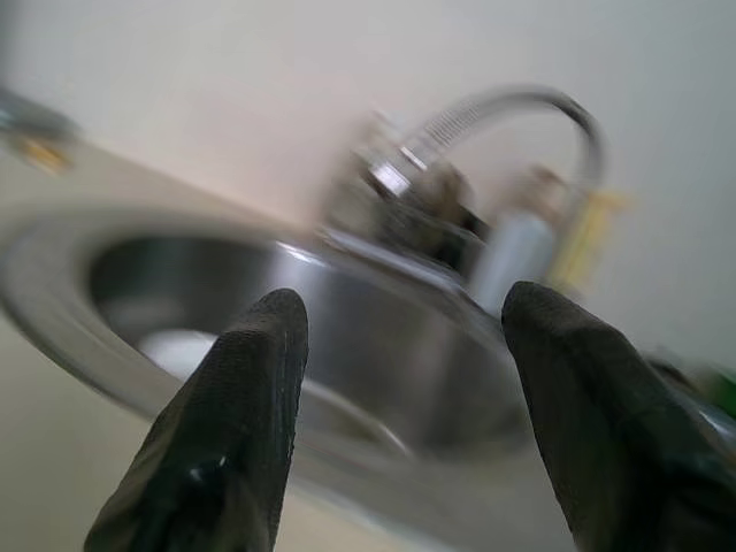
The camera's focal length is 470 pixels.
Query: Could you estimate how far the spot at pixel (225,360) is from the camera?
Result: 6.6 centimeters.
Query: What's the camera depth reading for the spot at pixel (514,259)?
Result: About 55.2 centimeters.
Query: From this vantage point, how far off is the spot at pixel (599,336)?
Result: The depth is 7.2 centimeters.
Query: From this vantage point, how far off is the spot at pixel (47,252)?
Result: It's about 29.8 centimeters away.
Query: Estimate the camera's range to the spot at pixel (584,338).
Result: Roughly 7.2 centimeters from the viewpoint.
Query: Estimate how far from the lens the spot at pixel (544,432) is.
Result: The spot at pixel (544,432) sits about 8.1 centimeters away.
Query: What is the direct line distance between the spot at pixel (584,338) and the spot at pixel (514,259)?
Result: Approximately 50.1 centimeters.
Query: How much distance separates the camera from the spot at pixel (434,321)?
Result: About 51.9 centimeters.
